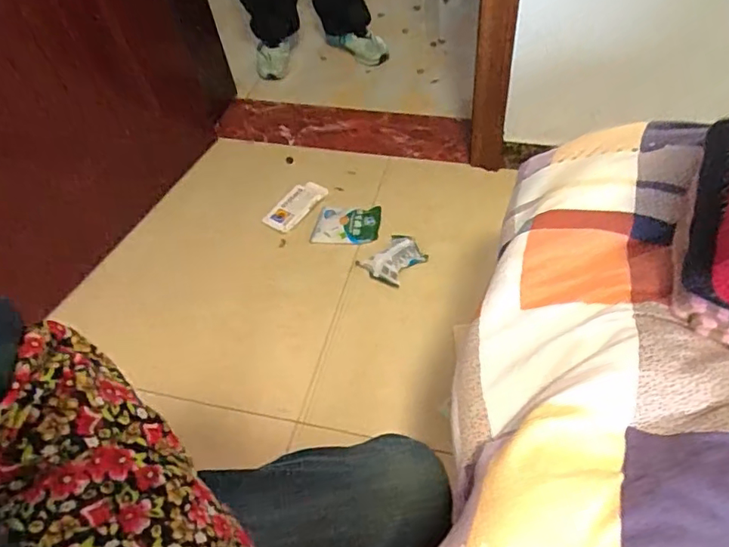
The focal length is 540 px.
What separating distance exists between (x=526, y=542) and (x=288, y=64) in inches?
62.75

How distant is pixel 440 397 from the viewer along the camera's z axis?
3.692 ft

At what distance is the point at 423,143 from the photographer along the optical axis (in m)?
1.476

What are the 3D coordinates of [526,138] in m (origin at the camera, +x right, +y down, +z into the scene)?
(0.411, -0.342, 1.341)

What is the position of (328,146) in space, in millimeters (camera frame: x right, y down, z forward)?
(-98, -358, 1523)

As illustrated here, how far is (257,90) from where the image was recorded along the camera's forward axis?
187.1 cm

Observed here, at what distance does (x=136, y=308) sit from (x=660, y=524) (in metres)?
1.125

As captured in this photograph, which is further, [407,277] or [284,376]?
[407,277]

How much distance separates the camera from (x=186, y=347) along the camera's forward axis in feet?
3.760

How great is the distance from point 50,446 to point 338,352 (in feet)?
2.939

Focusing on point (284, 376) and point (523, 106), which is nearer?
point (284, 376)

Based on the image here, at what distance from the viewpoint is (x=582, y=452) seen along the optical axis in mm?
413

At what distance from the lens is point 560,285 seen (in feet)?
1.814

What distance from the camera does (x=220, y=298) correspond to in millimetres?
1238

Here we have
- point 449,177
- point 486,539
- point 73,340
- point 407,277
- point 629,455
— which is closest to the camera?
point 73,340

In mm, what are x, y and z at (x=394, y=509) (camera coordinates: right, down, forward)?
(27, 204, 476)

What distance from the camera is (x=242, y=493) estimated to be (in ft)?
1.492

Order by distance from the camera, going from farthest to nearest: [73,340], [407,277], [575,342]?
[407,277] > [575,342] > [73,340]

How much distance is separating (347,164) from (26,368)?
120.3cm

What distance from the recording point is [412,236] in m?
1.277

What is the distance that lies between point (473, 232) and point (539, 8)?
1.692ft

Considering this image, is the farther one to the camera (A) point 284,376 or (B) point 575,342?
(A) point 284,376

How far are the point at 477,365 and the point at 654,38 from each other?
1.047m
